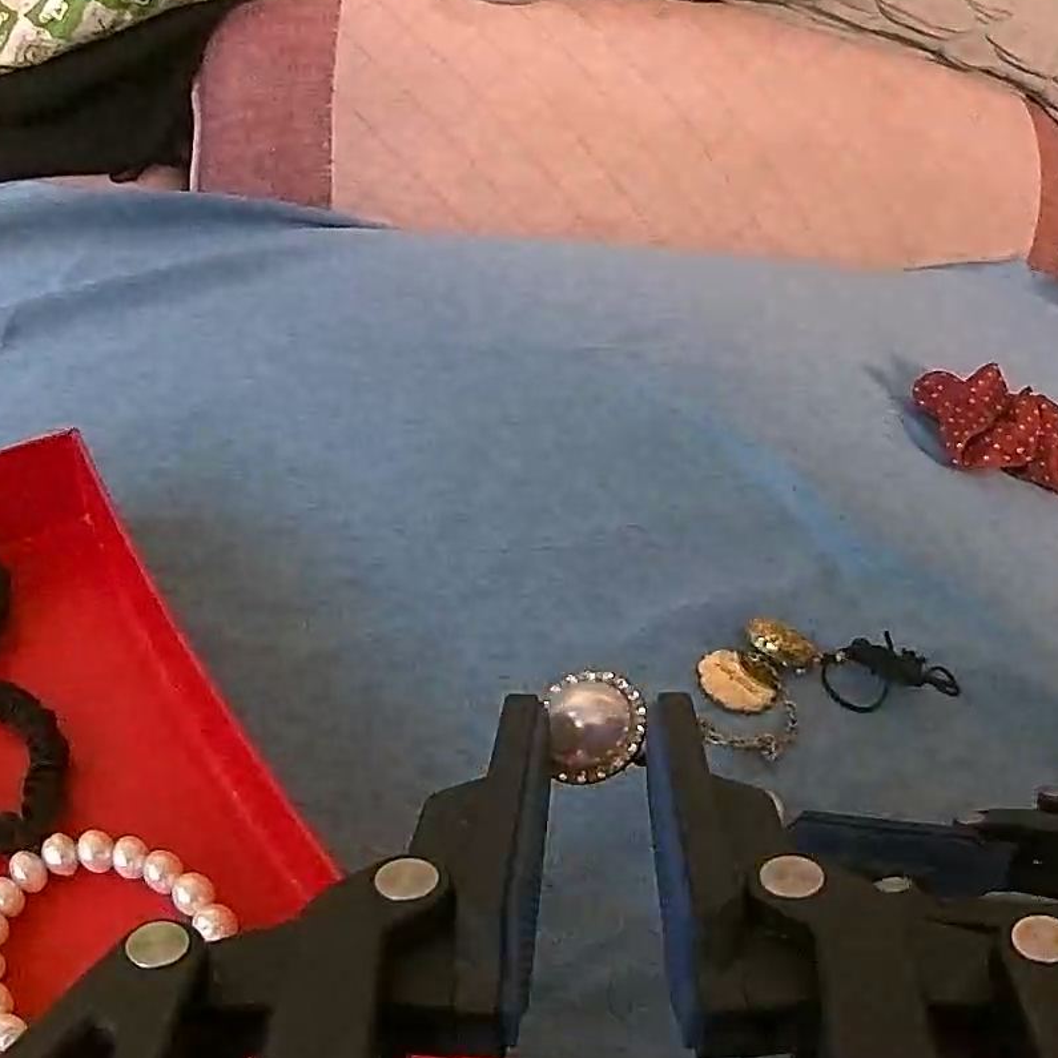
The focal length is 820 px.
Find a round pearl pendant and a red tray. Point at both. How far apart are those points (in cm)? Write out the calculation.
Round pearl pendant: pixel (594, 711), depth ≈ 12.3 cm
Red tray: pixel (101, 525), depth ≈ 21.6 cm
Difference across the image ≈ 15.2 cm
Depth difference = 21.6 - 12.3 = 9.3 cm
Distance = √(difference across the image² + depth difference²) = √(15.2² + 9.3²) = 17.8 cm
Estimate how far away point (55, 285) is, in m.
0.347
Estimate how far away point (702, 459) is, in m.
0.340
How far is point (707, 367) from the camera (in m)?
0.408
